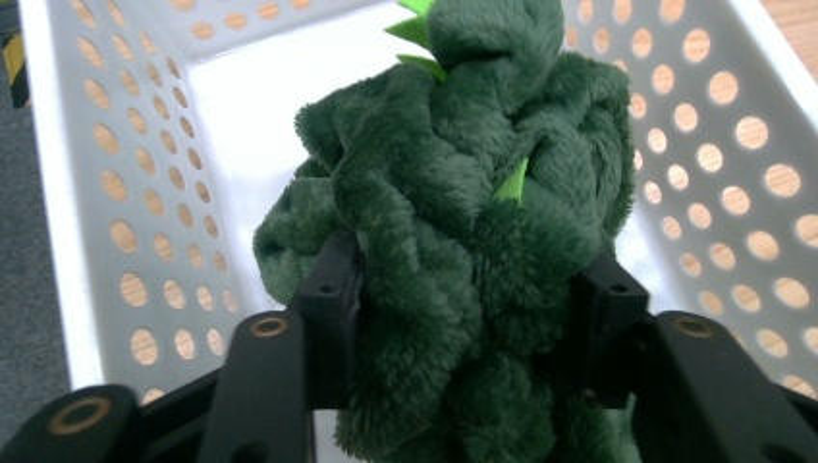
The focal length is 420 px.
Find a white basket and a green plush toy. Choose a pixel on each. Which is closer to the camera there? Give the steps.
White basket: at (172, 153), depth ≈ 14.2 cm
Green plush toy: at (467, 166), depth ≈ 7.9 cm
Depths: 7.9 < 14.2
Answer: green plush toy
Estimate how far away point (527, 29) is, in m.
0.090
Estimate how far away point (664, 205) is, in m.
0.146
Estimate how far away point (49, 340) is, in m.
0.761
